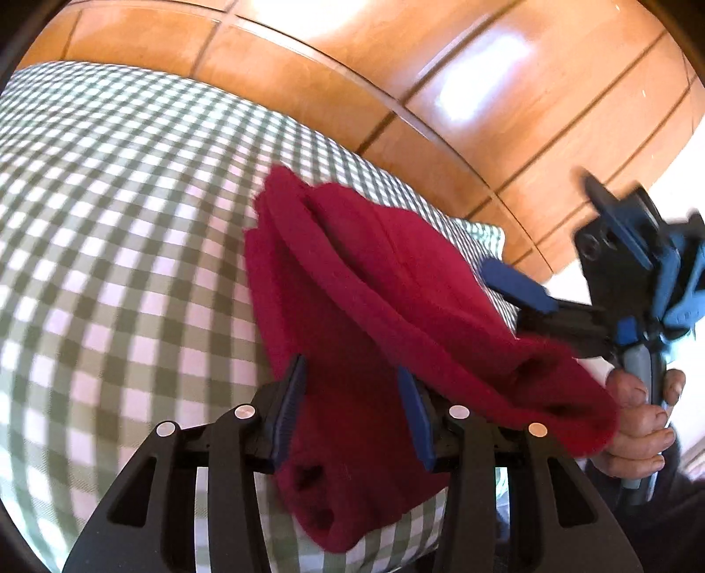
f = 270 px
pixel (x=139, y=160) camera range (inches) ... 6.7
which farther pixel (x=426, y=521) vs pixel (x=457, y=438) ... pixel (x=426, y=521)
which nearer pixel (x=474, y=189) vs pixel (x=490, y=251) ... pixel (x=474, y=189)
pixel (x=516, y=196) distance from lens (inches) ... 26.9
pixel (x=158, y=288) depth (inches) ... 5.4
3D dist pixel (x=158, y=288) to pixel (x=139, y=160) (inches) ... 5.9
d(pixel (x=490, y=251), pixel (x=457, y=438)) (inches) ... 33.2
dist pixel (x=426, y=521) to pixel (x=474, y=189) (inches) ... 29.1
